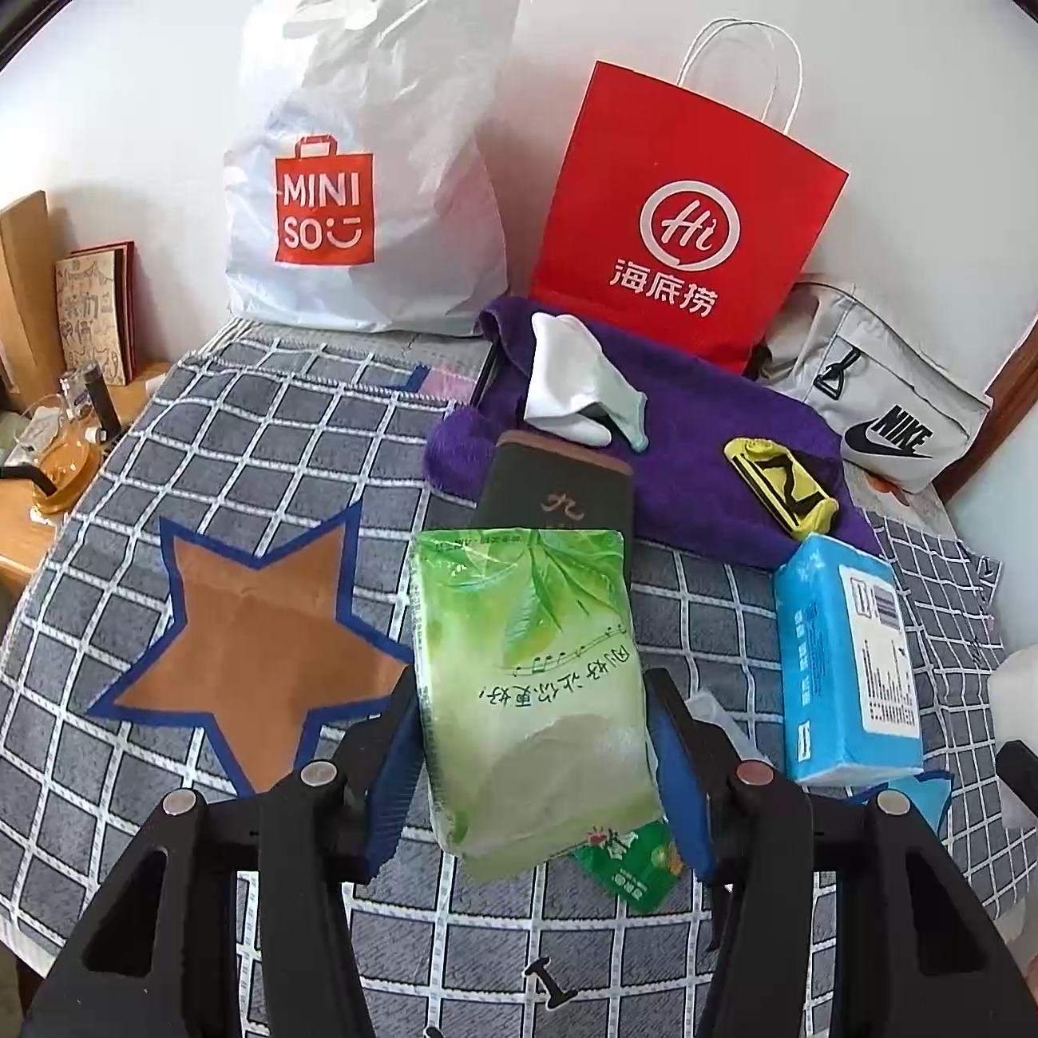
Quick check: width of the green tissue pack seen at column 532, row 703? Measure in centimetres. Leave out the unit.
5.0
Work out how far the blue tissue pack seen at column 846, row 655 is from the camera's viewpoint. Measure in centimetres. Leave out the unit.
24.3
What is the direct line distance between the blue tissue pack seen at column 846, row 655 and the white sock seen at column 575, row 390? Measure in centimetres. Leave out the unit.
25.3
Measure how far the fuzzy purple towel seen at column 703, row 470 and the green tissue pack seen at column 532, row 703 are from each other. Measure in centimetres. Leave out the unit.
32.6
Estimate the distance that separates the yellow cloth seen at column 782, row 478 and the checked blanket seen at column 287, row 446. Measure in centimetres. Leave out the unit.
38.7
